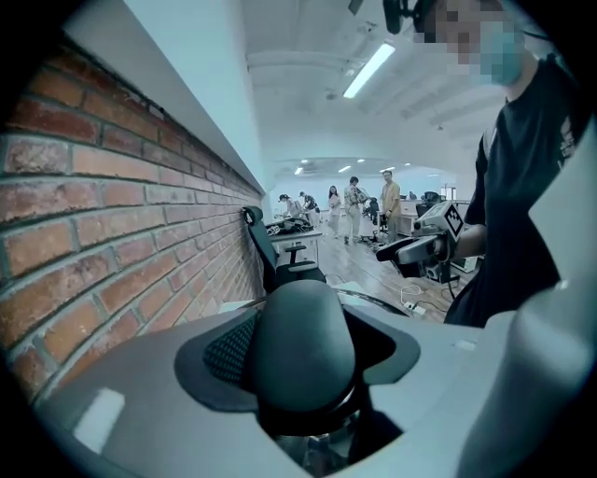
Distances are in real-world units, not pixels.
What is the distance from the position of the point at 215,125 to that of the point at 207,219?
0.373m

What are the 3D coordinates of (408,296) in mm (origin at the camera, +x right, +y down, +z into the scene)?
(1435, 766, 1487)

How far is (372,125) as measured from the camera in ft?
7.830

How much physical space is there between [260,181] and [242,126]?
3.320 feet

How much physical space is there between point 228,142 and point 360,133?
3.175 m

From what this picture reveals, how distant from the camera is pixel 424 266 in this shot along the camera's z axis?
0.246 meters

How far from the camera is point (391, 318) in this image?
7.1 cm

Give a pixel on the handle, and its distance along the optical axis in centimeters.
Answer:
(303, 336), 7.5 centimeters

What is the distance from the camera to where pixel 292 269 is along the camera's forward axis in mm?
1131

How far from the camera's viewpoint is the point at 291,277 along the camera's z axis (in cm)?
124.8

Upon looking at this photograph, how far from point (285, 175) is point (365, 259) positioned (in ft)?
12.231

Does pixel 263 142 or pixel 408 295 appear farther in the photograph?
pixel 263 142

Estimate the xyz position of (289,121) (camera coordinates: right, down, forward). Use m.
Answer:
(-0.171, -2.312, 2.330)

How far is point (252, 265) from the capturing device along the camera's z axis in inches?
50.00

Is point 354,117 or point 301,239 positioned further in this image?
point 354,117

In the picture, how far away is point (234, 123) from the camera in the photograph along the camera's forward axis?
57.8cm

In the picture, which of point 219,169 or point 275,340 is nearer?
point 275,340

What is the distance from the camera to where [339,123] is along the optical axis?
2.383 meters
